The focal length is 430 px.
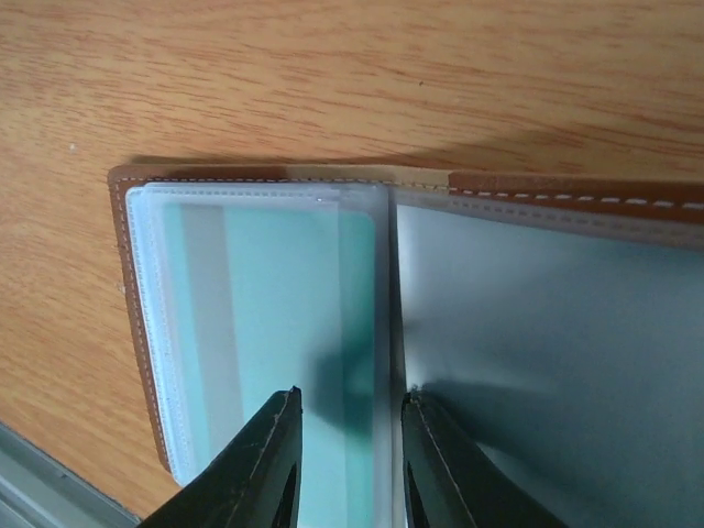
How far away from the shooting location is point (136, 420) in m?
0.156

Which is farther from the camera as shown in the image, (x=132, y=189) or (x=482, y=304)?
(x=132, y=189)

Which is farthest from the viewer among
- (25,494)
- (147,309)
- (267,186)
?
(25,494)

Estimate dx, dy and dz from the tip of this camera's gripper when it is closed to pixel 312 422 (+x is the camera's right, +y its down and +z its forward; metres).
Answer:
(-0.009, 0.005, 0.007)

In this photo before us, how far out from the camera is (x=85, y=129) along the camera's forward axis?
0.129 m

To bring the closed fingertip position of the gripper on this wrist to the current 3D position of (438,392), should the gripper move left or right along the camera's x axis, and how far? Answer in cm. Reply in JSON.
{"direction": "right", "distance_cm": 1.7}

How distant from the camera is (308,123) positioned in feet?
0.317

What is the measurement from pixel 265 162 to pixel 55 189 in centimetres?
8.6

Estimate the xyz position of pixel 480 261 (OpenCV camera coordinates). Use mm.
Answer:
(23, 0, 76)

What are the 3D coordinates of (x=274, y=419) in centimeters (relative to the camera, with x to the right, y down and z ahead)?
(-1.3, 2.8, 7.6)

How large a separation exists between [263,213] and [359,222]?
0.92 inches

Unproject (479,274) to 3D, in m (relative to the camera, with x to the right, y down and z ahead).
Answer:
(0.023, 0.002, 0.077)

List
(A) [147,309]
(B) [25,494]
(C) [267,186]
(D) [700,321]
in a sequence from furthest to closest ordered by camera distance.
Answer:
(B) [25,494] > (A) [147,309] > (C) [267,186] > (D) [700,321]

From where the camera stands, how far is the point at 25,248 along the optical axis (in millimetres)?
159

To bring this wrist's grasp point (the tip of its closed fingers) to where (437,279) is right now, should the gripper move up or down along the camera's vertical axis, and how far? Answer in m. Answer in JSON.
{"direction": "up", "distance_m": 0.030}

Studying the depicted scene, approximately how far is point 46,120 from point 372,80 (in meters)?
0.111

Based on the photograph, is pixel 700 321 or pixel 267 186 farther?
pixel 267 186

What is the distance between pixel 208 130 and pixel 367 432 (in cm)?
8.3

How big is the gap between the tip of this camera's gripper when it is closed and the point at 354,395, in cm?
0.4

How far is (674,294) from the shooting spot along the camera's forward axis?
0.210 feet

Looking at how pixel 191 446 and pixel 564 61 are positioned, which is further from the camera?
pixel 191 446

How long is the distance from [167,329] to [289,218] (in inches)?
2.07

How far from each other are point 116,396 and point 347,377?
0.109m

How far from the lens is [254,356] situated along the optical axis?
0.106 metres

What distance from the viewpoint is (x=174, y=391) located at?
123mm

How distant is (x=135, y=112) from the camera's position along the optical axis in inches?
4.66

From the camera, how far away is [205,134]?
0.361 ft
